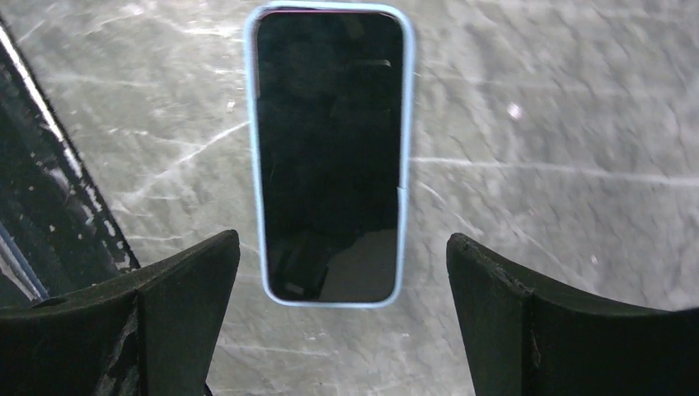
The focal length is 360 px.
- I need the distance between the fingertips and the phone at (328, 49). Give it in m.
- 0.089 meters.
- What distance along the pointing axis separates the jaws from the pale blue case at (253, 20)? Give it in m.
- 0.085 meters.
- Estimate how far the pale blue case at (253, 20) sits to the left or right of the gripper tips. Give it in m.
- Left 0.042 meters.
